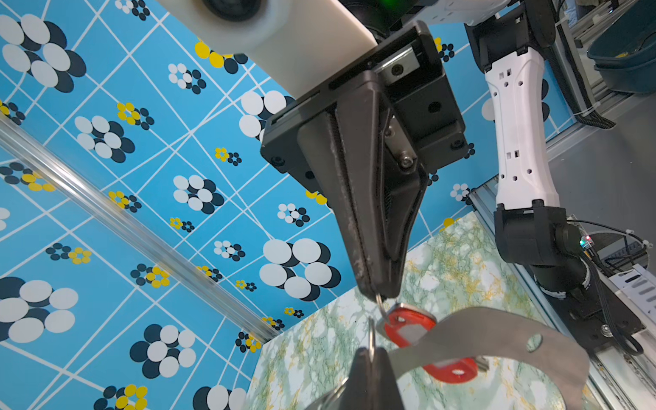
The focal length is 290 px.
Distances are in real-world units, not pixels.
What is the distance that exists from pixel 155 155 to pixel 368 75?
0.691 m

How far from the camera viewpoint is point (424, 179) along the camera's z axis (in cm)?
15.1

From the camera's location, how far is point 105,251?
75.8 cm

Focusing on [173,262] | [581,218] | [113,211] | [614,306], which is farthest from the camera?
[173,262]

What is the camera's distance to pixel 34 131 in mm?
687

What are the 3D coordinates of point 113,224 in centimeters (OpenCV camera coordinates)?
(-50.5, 4.2, 76.9)

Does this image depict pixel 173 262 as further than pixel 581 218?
Yes

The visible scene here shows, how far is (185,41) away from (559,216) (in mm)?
682

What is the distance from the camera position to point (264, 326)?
2.995 feet

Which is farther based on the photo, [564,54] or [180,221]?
[180,221]

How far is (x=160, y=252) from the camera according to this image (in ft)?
2.631

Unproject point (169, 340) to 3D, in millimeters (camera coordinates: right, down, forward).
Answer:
(-373, 304, 757)

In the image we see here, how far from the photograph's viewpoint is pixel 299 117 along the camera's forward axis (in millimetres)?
137

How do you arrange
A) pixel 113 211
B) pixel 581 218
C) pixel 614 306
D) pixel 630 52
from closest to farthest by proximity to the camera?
pixel 614 306 → pixel 581 218 → pixel 630 52 → pixel 113 211

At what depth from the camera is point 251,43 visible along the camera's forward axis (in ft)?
0.370

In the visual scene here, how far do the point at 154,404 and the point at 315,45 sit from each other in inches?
31.39

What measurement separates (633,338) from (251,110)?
27.37 inches

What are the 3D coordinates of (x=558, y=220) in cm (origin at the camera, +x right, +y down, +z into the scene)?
(27.0, 1.7, 29.6)

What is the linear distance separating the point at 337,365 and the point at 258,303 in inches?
13.87

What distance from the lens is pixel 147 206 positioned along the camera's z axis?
0.749 meters

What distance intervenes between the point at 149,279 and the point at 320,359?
477 millimetres

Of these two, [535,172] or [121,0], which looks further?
[121,0]

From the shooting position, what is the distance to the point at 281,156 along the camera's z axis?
0.149 metres
